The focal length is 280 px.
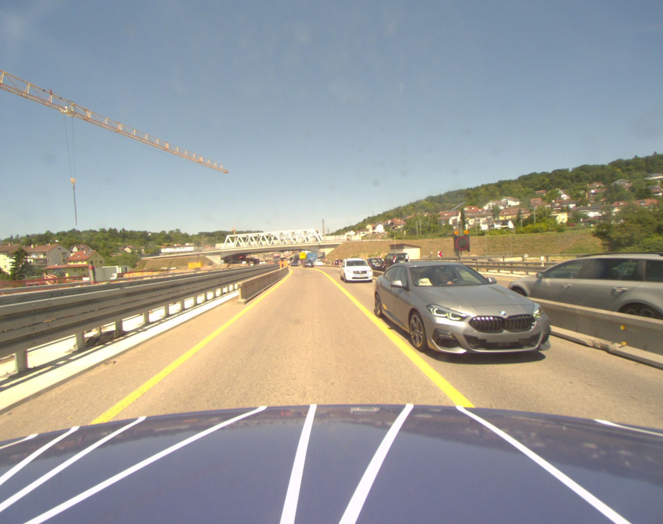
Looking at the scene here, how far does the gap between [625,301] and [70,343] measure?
357 inches

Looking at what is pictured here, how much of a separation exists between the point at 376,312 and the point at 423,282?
1.42 m

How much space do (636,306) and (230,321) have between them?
329 inches

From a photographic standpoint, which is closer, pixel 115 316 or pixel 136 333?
pixel 115 316

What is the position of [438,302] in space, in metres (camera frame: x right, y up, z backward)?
(1.94, -0.75, -5.38)

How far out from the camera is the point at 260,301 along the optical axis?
11529 millimetres

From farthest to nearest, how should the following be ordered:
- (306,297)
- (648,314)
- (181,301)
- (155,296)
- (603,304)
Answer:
(306,297), (181,301), (155,296), (603,304), (648,314)

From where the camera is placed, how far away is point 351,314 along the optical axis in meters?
8.48

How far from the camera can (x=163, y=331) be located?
260 inches

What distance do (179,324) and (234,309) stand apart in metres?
2.49

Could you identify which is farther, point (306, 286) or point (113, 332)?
point (306, 286)

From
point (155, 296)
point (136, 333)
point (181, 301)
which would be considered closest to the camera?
point (136, 333)

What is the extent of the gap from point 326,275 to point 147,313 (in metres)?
22.0

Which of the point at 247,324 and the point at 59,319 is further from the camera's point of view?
the point at 247,324

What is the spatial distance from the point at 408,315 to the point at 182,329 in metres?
5.47

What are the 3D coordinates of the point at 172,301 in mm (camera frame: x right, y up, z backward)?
(-4395, -1079, -7559)

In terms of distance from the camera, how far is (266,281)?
15.7 metres

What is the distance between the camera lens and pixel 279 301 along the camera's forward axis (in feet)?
37.2

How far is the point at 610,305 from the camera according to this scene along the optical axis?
528 centimetres

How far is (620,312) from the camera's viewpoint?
514 centimetres

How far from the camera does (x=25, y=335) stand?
3.53 meters

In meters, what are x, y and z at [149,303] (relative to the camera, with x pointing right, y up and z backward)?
(-4.31, -0.97, -6.44)

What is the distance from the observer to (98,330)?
482 cm
